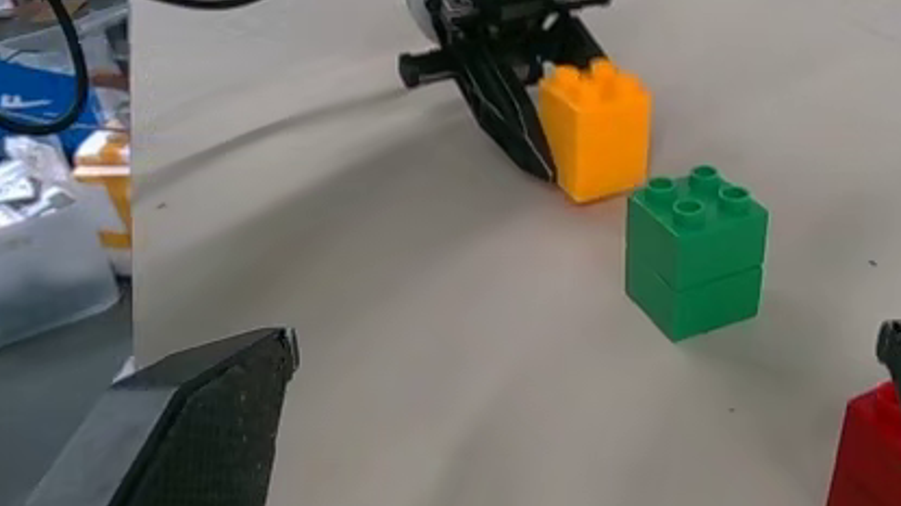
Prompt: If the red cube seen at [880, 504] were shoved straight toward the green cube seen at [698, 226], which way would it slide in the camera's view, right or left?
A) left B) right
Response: A)

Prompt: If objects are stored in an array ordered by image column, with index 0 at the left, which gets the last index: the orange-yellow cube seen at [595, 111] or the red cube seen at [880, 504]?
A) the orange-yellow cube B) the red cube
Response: B)

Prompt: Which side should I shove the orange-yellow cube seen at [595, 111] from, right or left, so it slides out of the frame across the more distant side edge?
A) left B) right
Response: B)

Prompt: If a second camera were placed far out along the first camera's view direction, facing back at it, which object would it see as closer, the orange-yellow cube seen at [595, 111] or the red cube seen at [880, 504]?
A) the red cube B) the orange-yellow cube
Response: B)

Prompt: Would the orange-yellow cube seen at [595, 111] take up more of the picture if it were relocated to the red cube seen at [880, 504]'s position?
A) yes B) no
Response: A)

